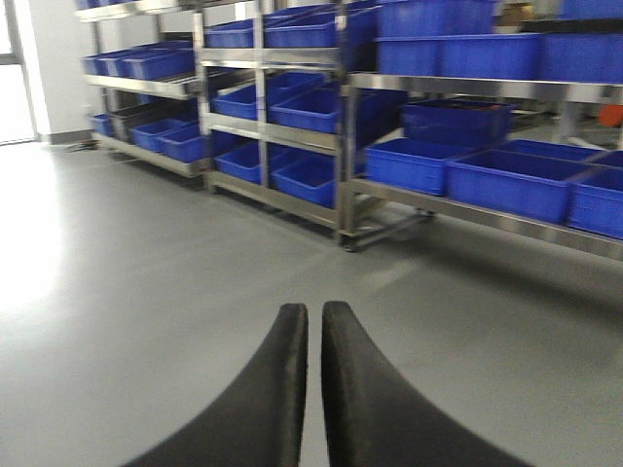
Input: Can you tell if the spot at pixel (293, 449) is closer to the camera than the racks @ (341, 145)? Answer in JSON.
Output: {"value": true}
Input: I'd like to know which is nearer the camera: the spot at pixel (521, 213) or the spot at pixel (107, 211). Answer in JSON.
Output: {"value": "spot at pixel (521, 213)"}
Input: From the camera, how far is the spot at pixel (589, 17) in m? No need to be exact. Answer in JSON.
Output: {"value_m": 1.6}
Input: how far away is the spot at pixel (74, 342) from the camera in this shot
(in m) No need to be exact. Answer in JSON.
Output: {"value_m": 1.8}
Input: Tell me the distance from the camera to the spot at pixel (344, 281). (in m) No need to be exact. Answer in JSON.
Output: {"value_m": 2.2}
Input: From where this photo was taken, how far away is the spot at pixel (382, 97) in m? No need to be exact. Answer in JSON.
Output: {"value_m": 2.4}
